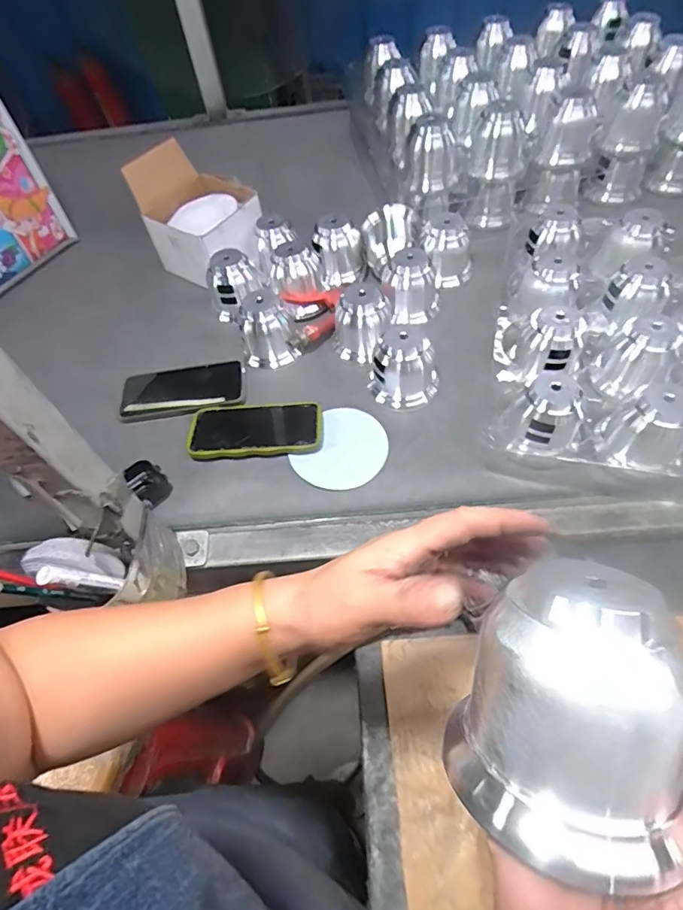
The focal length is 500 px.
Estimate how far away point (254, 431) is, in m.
0.60
